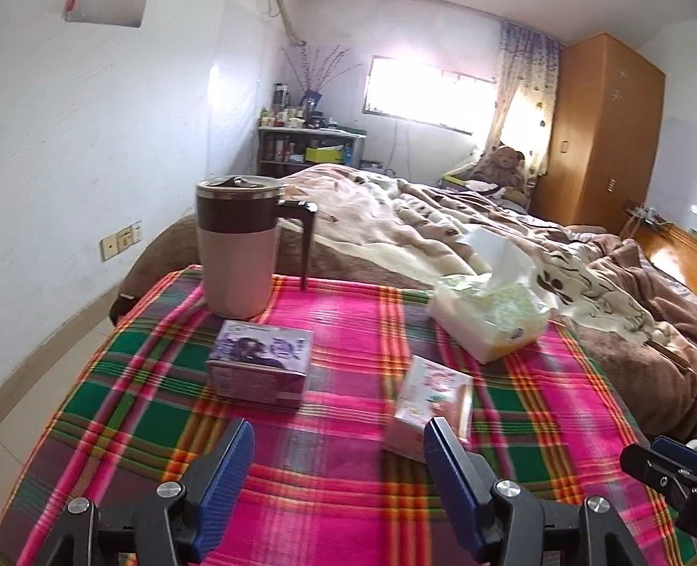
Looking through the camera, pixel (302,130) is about 215 centimeters away.
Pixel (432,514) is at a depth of 16 centimeters.
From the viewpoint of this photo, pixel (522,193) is 231 centimeters away.
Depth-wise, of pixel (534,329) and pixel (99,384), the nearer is pixel (99,384).
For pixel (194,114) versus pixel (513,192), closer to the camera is pixel (194,114).
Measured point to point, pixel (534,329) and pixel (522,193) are 243 centimeters apart.
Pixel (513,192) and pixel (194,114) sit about 217 centimeters from each other.
